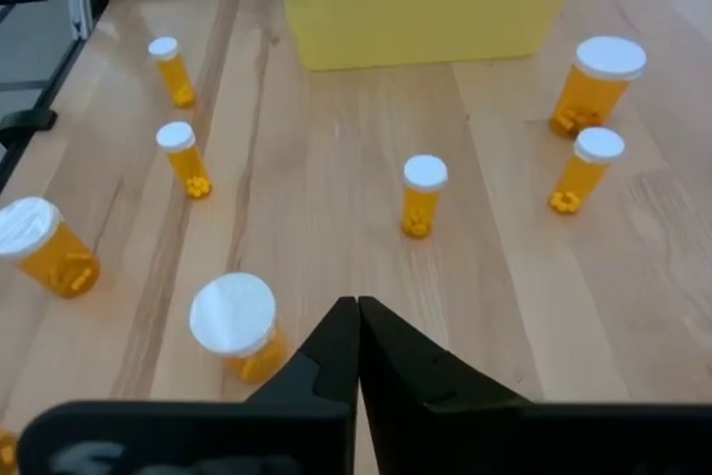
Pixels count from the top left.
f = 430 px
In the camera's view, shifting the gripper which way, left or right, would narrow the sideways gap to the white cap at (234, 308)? left
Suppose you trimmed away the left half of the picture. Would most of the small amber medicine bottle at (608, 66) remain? yes
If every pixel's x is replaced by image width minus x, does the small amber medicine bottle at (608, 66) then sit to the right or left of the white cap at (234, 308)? left
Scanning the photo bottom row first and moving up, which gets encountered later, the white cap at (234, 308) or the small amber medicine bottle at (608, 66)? the small amber medicine bottle
